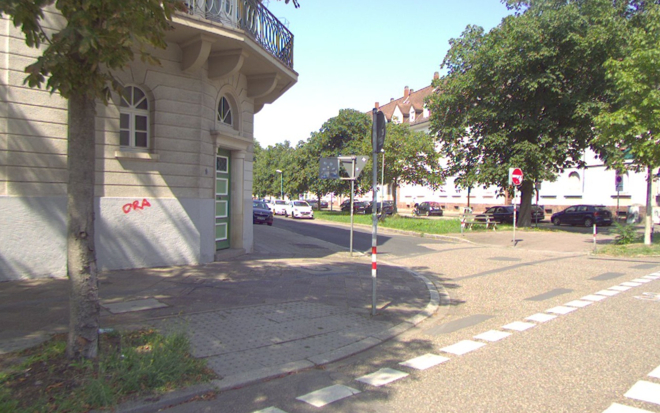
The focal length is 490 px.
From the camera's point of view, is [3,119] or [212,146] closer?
[3,119]

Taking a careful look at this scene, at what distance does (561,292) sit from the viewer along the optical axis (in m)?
8.79

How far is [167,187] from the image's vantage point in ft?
30.4

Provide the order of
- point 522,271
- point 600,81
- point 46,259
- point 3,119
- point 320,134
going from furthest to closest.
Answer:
1. point 320,134
2. point 600,81
3. point 522,271
4. point 46,259
5. point 3,119

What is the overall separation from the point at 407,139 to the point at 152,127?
28.1 metres

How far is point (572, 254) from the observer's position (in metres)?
15.2

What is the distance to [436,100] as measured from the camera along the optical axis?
27.8 metres

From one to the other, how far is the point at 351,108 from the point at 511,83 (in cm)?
2062

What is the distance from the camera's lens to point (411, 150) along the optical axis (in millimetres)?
34023

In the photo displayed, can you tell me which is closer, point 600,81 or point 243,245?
point 243,245

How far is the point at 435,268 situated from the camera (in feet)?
39.4

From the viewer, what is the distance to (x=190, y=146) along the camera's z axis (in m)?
9.60

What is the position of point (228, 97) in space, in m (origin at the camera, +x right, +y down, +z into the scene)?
(-2.42, -2.49, 11.37)

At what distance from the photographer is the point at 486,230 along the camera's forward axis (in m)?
24.0

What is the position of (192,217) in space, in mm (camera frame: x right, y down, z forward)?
(-2792, 206, 9658)

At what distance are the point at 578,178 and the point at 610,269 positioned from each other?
30451 mm

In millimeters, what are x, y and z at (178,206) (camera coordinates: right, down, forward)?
(-3015, -6, 9438)

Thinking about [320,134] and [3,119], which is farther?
[320,134]

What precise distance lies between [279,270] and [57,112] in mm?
4936

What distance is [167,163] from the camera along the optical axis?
30.4 feet

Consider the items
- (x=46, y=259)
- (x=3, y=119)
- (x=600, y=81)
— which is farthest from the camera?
(x=600, y=81)

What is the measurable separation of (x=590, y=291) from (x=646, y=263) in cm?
540

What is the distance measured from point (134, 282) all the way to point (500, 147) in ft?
75.4
